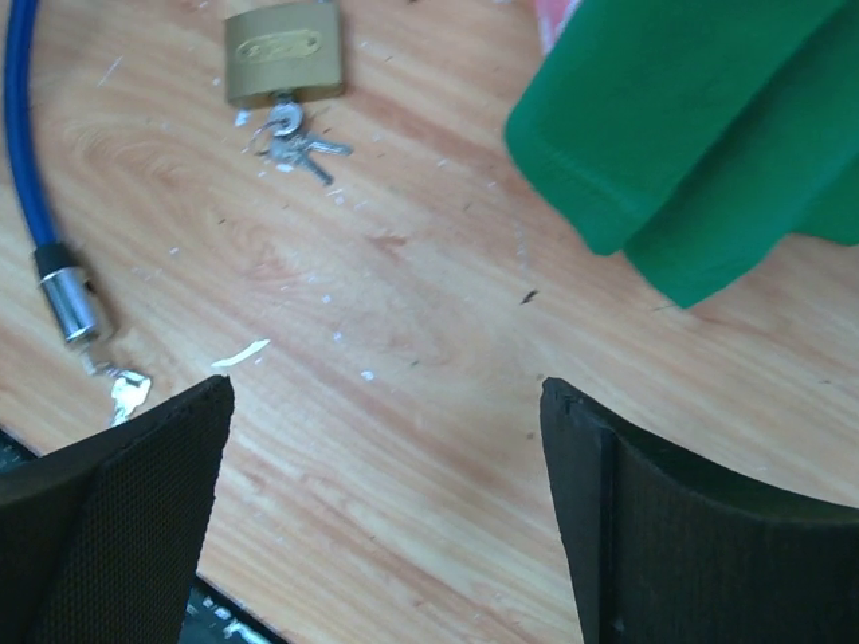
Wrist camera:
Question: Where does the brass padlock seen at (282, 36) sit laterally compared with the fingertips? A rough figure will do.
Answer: 65 millimeters left

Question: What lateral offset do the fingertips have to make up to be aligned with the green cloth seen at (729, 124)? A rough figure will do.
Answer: 76 millimeters right

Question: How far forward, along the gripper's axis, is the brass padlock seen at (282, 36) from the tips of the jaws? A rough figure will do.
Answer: 241 millimeters

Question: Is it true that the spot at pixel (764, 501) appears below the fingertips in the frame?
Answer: yes

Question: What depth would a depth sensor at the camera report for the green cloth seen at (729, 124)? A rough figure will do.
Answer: 125 millimeters

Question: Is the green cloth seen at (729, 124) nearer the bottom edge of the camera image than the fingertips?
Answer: no

